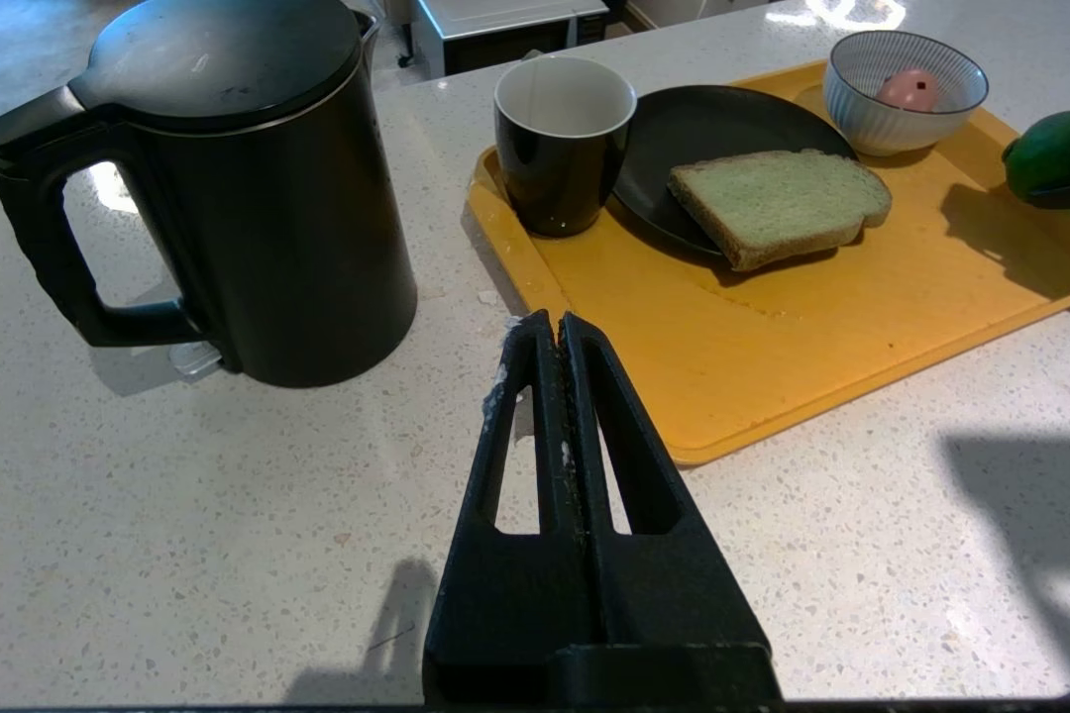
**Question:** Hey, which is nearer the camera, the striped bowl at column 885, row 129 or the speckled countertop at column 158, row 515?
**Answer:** The speckled countertop

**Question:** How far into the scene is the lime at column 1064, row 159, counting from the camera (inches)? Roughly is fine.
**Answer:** ~16 inches

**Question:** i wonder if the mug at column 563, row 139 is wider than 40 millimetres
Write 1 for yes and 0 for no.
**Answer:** 1

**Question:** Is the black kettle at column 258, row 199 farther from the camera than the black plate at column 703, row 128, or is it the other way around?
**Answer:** The black plate

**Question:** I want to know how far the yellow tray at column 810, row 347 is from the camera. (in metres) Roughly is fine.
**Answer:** ~0.42 metres

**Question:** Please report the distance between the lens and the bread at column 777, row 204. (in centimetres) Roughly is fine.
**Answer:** ~45 centimetres

